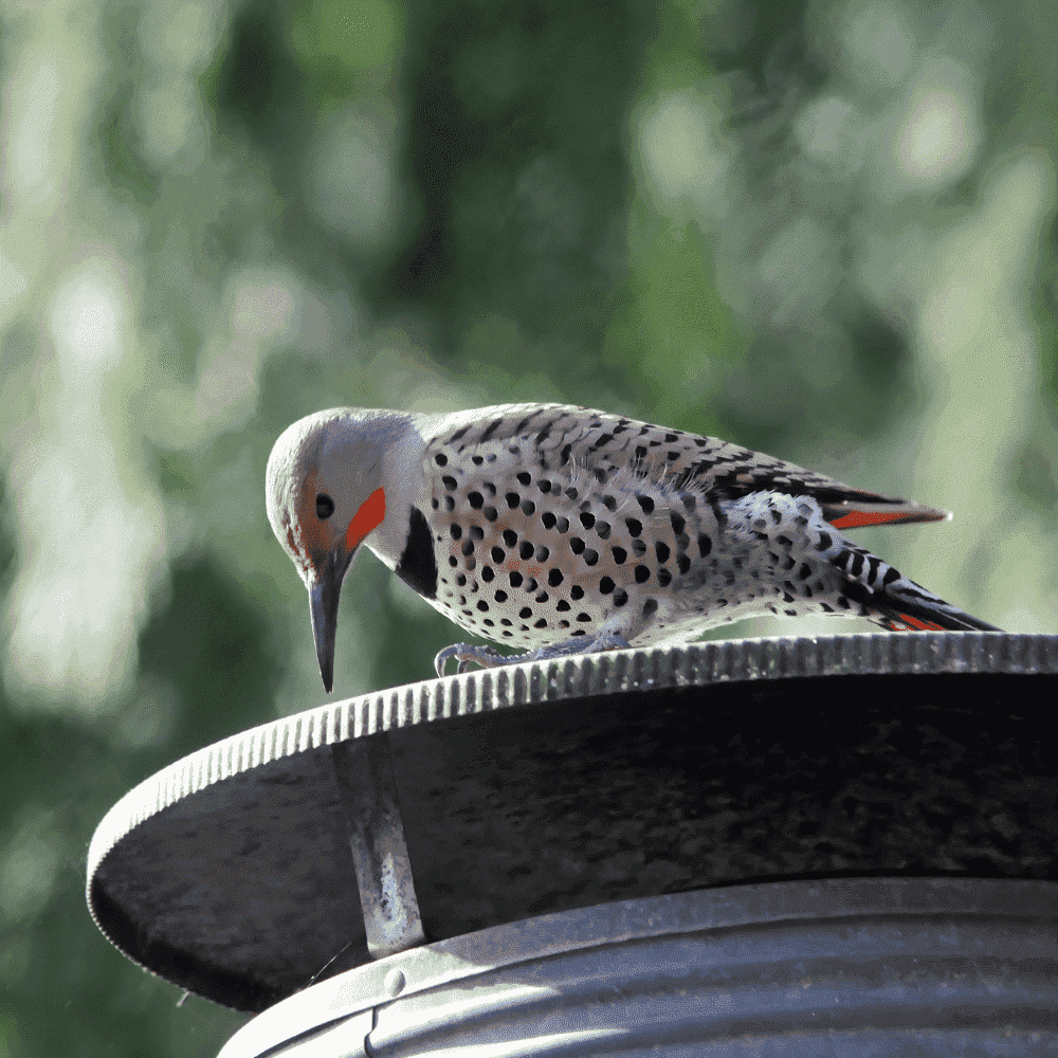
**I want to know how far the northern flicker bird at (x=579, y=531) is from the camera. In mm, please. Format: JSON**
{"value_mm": 720}

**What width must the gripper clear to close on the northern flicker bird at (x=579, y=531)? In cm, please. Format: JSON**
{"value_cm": 9.0}

